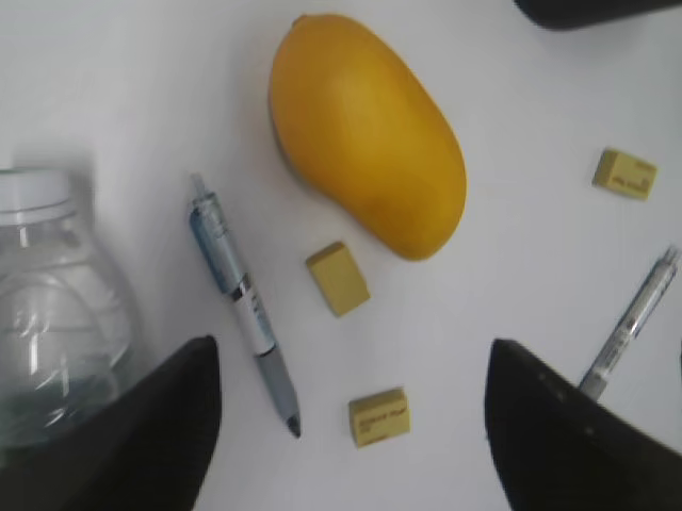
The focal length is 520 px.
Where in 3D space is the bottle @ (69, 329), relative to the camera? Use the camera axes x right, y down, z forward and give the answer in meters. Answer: -0.101, 0.034, 0.196
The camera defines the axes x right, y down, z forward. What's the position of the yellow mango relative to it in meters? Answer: 0.009, -0.042, 0.210
